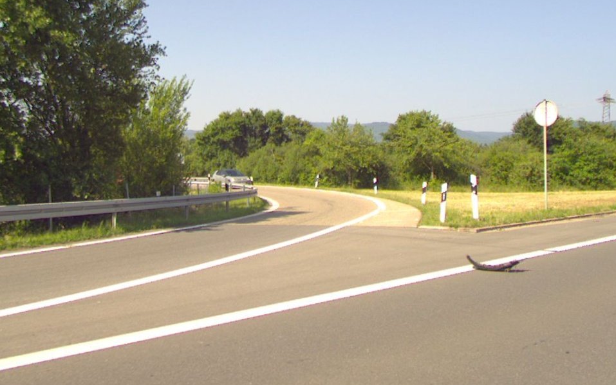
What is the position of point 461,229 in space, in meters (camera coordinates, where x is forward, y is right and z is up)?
(15.28, 3.44, -0.80)

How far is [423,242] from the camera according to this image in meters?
12.7

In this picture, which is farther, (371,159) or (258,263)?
(371,159)

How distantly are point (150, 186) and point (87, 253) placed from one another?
609 inches

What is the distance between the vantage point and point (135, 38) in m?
18.7

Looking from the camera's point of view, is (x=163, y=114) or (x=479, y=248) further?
(x=163, y=114)

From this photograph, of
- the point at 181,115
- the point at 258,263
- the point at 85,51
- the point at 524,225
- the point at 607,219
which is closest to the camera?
the point at 258,263

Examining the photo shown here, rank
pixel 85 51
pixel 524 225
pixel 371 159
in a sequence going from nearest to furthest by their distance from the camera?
1. pixel 85 51
2. pixel 524 225
3. pixel 371 159

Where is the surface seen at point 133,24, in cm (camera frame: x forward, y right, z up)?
(1792, -508, 472)

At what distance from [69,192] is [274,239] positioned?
20.3 feet

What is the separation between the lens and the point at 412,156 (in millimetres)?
61267

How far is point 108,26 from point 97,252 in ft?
26.7

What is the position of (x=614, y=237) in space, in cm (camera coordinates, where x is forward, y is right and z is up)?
(1381, 603, -85)

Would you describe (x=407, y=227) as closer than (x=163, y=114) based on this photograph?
Yes

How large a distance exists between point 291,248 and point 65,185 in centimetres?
745

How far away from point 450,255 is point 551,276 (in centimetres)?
203

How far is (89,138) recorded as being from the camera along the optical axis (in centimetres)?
1743

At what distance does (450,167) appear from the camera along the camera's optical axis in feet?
211

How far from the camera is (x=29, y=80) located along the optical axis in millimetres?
15793

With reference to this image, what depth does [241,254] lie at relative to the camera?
10.7 m

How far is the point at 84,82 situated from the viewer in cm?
1530

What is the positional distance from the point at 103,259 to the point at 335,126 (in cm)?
5154

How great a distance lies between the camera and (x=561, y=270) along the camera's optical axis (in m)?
9.59
